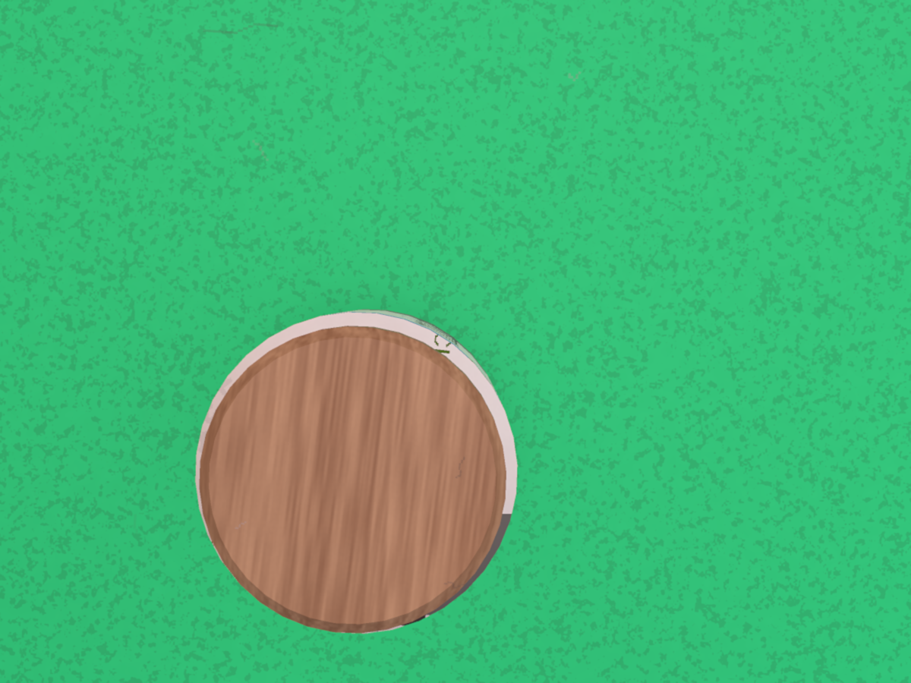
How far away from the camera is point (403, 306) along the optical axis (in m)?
0.582

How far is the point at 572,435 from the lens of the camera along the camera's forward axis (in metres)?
0.583

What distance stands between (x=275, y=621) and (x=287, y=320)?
0.231 feet

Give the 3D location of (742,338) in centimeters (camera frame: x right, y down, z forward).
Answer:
(6.7, -0.1, 58.3)

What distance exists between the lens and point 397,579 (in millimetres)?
471

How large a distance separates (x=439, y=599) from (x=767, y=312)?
0.477 ft

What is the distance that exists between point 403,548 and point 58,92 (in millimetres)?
169

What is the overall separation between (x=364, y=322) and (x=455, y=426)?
1.25 inches

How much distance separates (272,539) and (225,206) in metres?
0.132

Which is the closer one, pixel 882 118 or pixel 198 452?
pixel 198 452

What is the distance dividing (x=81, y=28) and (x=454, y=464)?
17.0 cm

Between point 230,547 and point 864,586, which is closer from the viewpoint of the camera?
point 230,547

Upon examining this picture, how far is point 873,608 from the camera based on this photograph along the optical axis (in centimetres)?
58.4

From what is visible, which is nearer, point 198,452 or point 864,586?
point 198,452

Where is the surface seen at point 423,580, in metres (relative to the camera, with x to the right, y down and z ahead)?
(-0.006, 0.045, 0.471)

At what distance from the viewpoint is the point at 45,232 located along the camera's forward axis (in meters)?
0.582

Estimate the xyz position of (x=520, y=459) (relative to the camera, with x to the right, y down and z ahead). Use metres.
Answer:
(0.015, 0.027, 0.583)

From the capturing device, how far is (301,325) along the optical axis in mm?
489

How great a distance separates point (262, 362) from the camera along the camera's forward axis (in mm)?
471

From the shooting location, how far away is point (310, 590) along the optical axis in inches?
18.52

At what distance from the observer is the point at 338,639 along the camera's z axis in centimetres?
58.4
